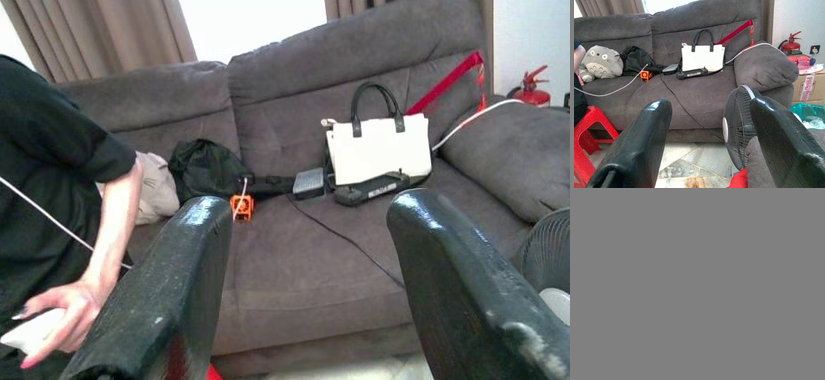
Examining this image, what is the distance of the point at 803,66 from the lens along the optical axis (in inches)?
35.96

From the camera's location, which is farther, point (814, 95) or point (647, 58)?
point (647, 58)

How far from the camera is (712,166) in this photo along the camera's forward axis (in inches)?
36.14

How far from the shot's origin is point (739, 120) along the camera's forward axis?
1.691ft

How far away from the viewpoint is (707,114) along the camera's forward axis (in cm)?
82.9

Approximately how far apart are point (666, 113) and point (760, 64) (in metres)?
0.745

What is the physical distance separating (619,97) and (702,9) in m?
0.845

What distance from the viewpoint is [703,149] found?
40.98 inches

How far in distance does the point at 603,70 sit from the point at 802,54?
1.446m

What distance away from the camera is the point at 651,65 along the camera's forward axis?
1184 mm

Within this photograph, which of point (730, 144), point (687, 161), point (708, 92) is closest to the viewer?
point (730, 144)

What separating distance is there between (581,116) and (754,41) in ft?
3.739

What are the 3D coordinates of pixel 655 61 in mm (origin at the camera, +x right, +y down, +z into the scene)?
(-357, -258, 1274)

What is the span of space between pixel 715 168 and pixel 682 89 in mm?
496

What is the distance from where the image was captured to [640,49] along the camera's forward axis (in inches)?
49.00

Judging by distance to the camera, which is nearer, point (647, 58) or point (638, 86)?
point (638, 86)

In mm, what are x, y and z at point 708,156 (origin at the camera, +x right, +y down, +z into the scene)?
(60, 398, 983)

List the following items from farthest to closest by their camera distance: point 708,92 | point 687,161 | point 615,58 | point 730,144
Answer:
point 615,58 → point 687,161 → point 708,92 → point 730,144

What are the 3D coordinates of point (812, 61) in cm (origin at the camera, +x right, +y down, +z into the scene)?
(68.1, -19.2, 93.8)

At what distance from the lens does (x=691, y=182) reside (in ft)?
2.801

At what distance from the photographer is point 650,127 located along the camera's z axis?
0.067 m

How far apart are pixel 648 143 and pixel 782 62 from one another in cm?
78.2
